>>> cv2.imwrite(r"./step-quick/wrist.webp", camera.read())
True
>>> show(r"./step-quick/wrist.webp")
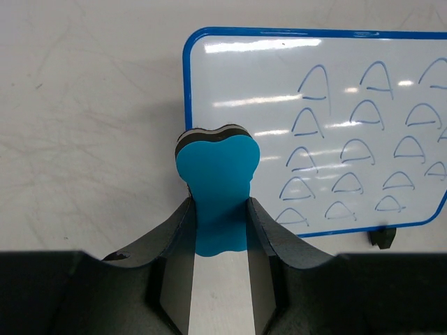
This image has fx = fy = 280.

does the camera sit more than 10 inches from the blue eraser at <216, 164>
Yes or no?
no
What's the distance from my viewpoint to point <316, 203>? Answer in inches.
11.3
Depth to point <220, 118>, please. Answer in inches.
8.8
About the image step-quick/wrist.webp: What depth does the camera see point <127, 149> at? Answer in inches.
12.7
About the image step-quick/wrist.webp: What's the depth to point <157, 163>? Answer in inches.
12.8
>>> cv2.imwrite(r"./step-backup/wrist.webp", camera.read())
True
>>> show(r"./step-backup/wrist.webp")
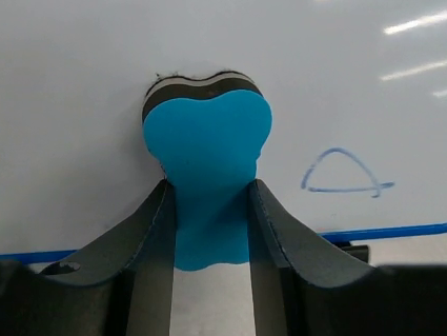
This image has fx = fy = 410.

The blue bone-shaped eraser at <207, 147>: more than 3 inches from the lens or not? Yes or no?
yes
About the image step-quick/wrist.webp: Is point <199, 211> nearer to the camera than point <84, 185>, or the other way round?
point <199, 211>
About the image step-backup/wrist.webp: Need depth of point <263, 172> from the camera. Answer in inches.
6.4
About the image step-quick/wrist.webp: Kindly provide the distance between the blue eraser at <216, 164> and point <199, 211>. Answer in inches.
1.1
